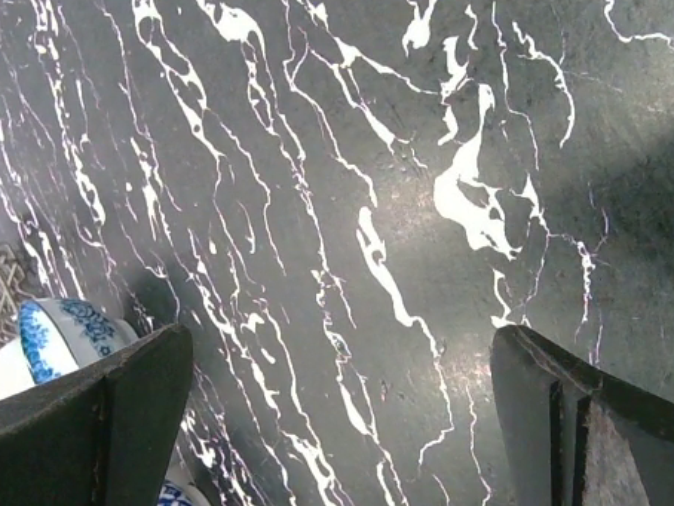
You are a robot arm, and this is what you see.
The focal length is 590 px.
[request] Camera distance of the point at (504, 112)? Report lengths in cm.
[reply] Approx. 18.5 cm.
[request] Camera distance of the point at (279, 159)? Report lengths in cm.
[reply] Approx. 27.0 cm.
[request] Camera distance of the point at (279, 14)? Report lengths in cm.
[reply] Approx. 24.4 cm.
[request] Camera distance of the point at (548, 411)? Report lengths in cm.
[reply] Approx. 10.6 cm.
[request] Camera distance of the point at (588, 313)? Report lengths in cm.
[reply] Approx. 18.3 cm.
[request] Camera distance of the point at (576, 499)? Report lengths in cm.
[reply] Approx. 9.2 cm.
